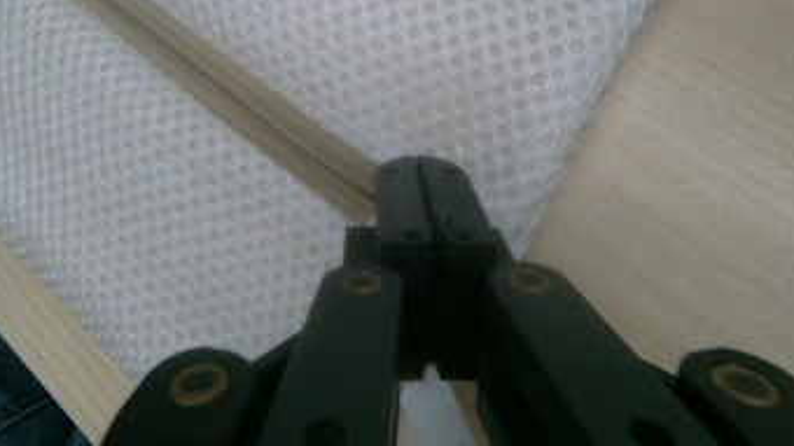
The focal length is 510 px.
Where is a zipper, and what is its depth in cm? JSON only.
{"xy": [169, 61], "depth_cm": 11.1}
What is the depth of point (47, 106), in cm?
12.3
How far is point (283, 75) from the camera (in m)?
0.105
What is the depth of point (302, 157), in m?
0.102
